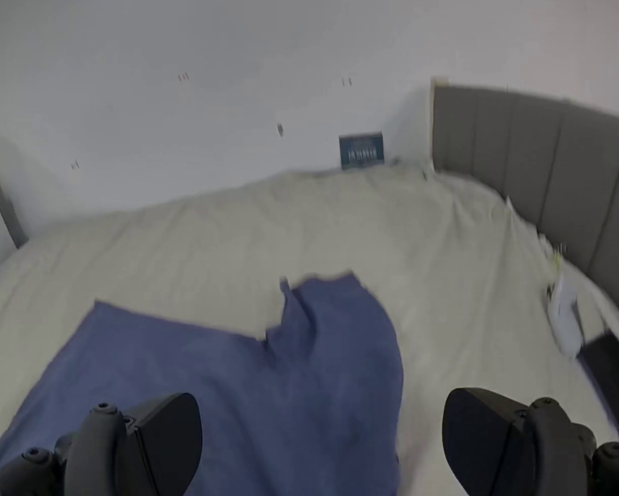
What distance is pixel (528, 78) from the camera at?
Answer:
Somewhere near 96.8 centimetres.
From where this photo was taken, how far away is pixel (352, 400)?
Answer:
Roughly 30.5 centimetres.
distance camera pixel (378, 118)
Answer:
Around 106.2 centimetres.
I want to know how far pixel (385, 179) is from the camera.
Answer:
I'd estimate 97.3 centimetres.
